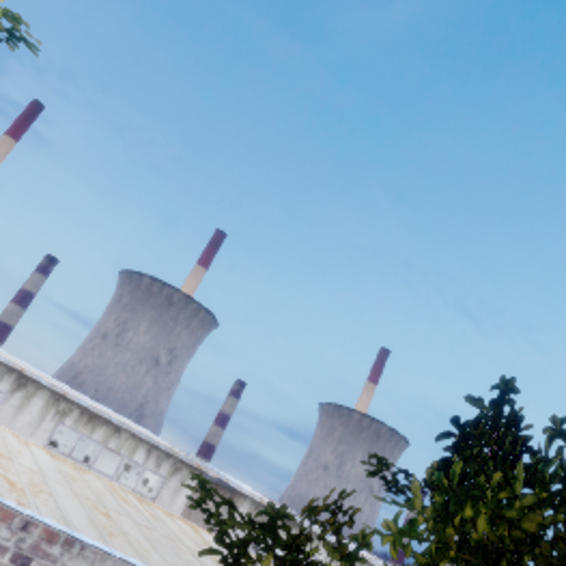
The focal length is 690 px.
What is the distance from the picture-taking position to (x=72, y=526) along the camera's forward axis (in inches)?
385

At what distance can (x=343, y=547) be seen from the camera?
6.95 metres

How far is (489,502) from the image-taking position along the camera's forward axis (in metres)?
6.17

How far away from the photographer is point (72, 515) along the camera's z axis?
1040cm

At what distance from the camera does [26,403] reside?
30.6 m

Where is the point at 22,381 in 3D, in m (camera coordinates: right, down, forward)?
(-10.70, 3.83, 30.59)

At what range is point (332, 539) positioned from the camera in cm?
3664

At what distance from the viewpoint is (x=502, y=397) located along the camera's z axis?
23.1ft

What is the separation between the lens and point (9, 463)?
37.7 feet

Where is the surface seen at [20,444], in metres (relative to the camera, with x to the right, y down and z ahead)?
(-4.84, 2.89, 13.90)

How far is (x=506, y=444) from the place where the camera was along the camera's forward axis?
7.21 m
